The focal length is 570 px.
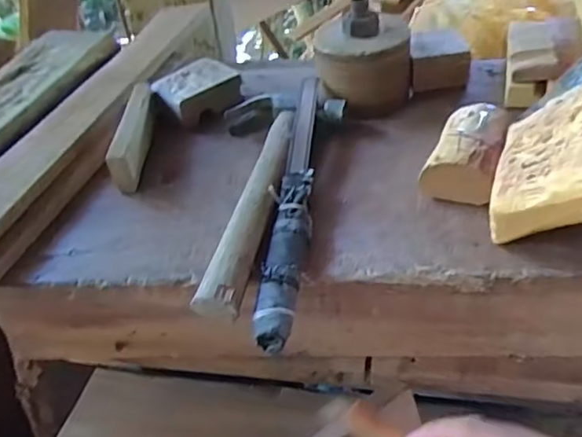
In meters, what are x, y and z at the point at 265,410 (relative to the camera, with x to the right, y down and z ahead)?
(-0.025, 0.187, 0.555)

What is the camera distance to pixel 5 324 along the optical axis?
0.476m

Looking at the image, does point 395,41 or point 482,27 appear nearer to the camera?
point 395,41

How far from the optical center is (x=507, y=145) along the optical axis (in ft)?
1.516

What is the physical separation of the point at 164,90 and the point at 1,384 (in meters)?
0.631

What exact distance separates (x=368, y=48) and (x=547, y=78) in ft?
0.580

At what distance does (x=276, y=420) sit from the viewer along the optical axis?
0.561m

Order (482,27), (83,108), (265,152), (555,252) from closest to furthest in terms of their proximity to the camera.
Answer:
(555,252) → (265,152) → (83,108) → (482,27)

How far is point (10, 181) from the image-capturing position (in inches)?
19.66

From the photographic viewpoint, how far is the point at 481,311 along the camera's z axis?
447 mm

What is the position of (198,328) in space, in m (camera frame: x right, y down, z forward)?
(-0.081, 0.096, 0.497)

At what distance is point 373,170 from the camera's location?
53.4 cm

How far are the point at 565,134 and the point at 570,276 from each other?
0.102m

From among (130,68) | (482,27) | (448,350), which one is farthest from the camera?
(482,27)

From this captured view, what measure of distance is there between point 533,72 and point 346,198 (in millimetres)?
230

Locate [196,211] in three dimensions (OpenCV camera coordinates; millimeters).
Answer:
(-83, -7, 498)

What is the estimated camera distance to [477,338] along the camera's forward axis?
0.469 meters

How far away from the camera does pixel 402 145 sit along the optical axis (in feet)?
1.816

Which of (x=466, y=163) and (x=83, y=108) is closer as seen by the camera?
(x=466, y=163)

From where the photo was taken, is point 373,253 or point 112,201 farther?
point 112,201

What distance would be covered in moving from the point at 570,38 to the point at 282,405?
49.0 cm

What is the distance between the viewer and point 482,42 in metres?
0.752

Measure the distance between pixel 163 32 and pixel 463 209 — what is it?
0.472m
